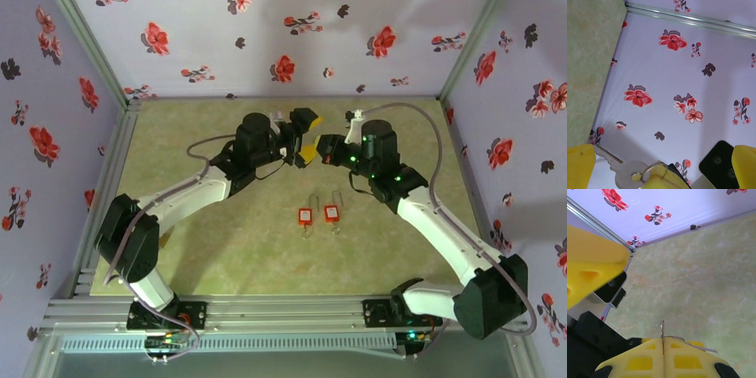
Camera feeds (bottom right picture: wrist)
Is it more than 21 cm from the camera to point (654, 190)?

yes

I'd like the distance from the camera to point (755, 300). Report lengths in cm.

Its depth is about 34.2 cm.

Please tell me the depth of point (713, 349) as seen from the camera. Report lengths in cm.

Close to 35.3 cm.

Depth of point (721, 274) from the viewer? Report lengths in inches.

Its depth is about 16.8 in.

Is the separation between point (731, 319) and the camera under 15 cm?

no

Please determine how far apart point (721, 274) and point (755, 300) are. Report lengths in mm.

About 111 mm apart.

